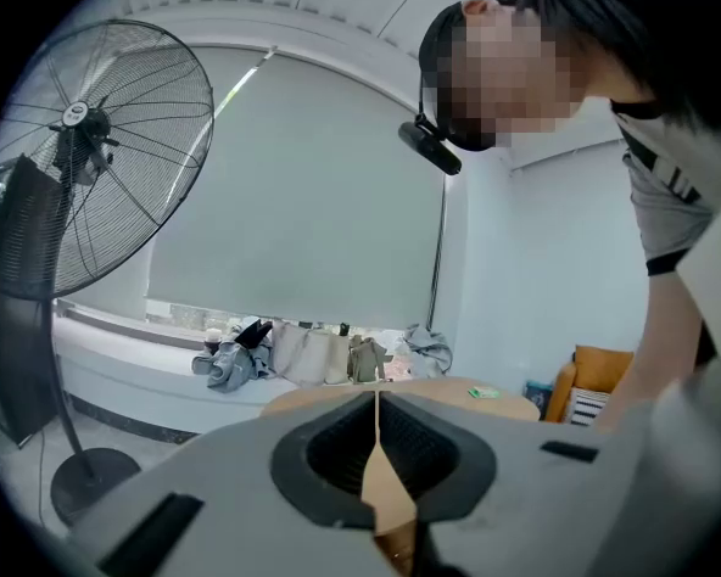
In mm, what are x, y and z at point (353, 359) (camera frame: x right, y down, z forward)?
(-36, 358, 880)

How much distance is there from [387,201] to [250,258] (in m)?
0.93

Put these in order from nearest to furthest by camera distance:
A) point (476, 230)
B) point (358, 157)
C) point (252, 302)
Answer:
point (252, 302)
point (358, 157)
point (476, 230)

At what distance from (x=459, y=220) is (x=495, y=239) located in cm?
45.3

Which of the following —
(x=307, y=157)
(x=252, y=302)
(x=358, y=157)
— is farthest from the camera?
(x=358, y=157)

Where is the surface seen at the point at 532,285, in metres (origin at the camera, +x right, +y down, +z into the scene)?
(1.780, -0.055, 1.452)

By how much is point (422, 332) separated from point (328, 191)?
107.2cm

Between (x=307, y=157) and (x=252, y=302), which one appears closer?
(x=252, y=302)

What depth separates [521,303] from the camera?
4.991ft

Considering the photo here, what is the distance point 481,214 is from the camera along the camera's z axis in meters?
1.30

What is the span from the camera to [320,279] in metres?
1.01

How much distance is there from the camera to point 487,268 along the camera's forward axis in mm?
1310

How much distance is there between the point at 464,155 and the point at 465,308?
1366 mm

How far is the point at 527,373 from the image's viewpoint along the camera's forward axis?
129.4 cm

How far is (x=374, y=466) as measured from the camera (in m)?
0.27

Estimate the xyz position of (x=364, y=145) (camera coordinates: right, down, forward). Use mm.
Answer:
(17, -1015, 1122)

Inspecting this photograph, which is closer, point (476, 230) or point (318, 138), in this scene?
point (318, 138)

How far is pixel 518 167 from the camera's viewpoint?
1609mm

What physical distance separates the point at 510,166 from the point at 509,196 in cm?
50.8

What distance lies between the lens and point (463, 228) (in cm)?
123.7

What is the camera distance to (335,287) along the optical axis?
1.04m

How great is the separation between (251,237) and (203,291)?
351mm
